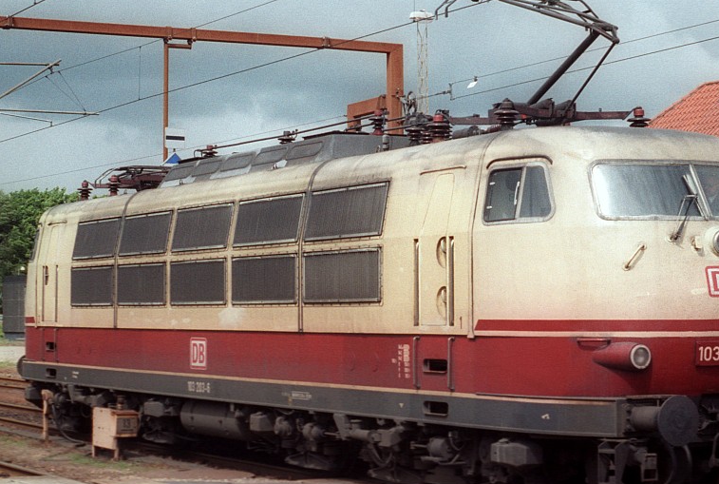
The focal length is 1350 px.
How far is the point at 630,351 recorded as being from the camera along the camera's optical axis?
439 inches

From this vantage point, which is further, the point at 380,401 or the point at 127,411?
the point at 127,411

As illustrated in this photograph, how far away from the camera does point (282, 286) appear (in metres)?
15.0

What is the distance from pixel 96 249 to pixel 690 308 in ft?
34.2

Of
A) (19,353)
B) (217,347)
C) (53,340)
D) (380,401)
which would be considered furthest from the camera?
(19,353)

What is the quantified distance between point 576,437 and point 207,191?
7005mm

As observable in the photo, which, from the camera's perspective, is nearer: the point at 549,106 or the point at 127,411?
the point at 549,106

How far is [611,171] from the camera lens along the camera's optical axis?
466 inches

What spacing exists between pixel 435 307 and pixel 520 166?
1594 millimetres

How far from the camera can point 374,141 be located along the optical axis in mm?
15526

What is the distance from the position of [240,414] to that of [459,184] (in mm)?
4876

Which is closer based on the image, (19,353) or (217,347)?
(217,347)

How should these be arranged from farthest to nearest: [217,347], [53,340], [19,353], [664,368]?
[19,353] → [53,340] → [217,347] → [664,368]

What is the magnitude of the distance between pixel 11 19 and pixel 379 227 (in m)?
14.6

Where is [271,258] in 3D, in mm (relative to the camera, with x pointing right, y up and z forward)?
(-993, -182, 15240)

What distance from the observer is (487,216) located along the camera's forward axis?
40.2 ft

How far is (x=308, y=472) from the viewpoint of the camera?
16.1 metres

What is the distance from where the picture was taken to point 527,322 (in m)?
11.7

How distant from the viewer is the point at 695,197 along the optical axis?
1202 centimetres

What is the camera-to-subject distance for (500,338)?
1195cm

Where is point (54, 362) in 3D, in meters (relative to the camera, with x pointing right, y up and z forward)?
(-4.62, -1.83, 20.72)

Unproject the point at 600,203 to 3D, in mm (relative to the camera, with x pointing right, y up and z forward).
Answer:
(2099, 331, 11622)

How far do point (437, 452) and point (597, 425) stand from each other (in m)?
2.06
